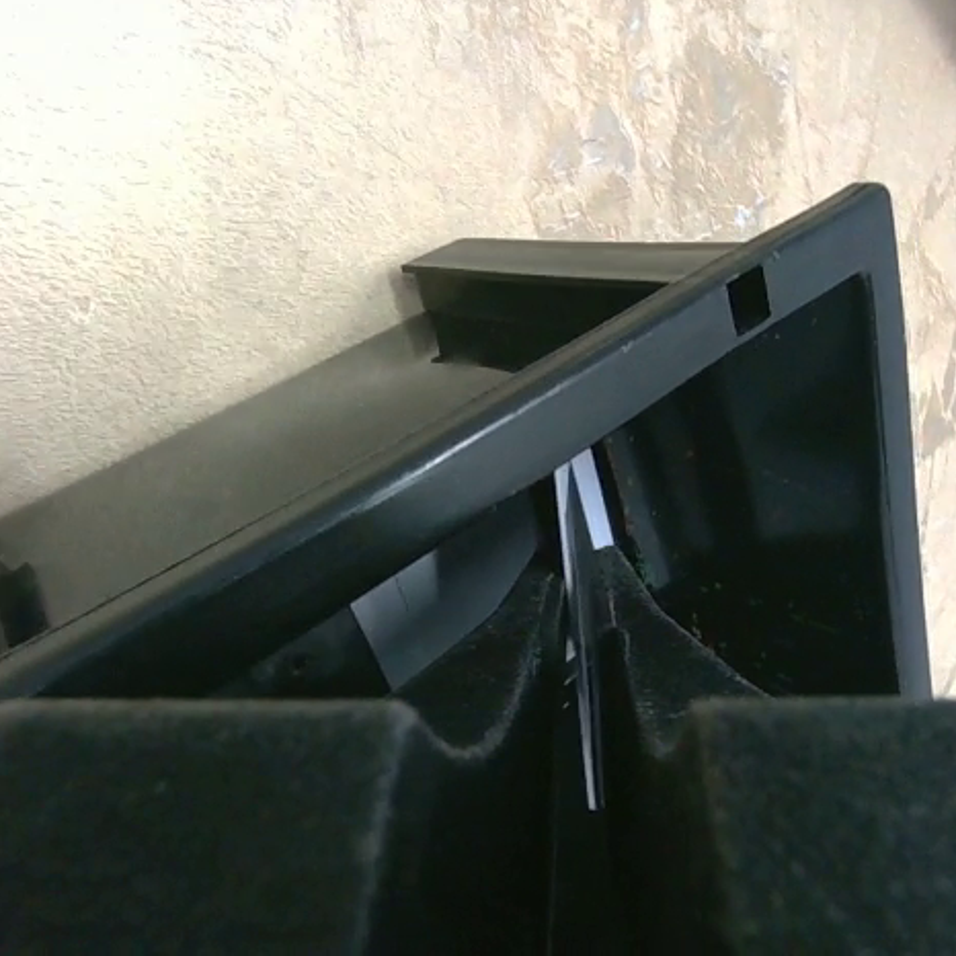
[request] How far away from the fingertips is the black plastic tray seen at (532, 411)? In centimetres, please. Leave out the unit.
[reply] 7.4
